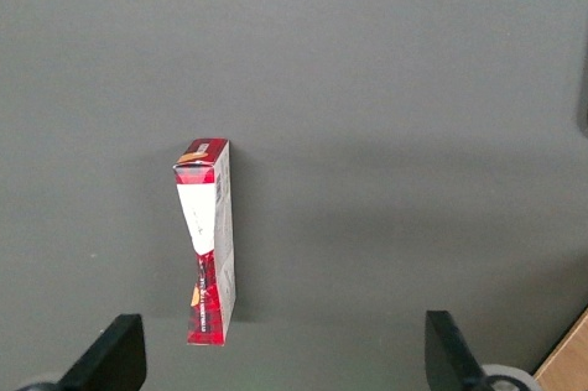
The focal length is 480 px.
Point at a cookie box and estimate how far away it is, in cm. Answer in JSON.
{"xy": [208, 238], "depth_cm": 48.7}
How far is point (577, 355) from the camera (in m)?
0.592
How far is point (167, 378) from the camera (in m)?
0.661
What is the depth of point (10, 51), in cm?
53.6
